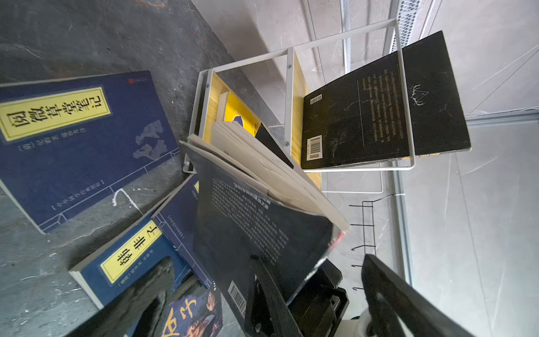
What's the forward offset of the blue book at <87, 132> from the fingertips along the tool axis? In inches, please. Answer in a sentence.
For the fingertips to be even with the blue book at <87, 132>, the arm must advance 5.9 inches.
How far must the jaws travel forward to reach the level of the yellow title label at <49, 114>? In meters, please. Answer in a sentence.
The forward offset of the yellow title label at <49, 114> from the gripper's fingertips along the gripper's pointing direction is 0.125 meters.
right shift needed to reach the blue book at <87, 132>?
no
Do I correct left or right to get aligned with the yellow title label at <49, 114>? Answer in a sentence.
Relative to the end effector, the yellow title label at <49, 114> falls on the left.
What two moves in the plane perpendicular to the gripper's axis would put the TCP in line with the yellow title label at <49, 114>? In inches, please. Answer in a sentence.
It's 8.4 inches left and 1.7 inches up in the gripper's frame.
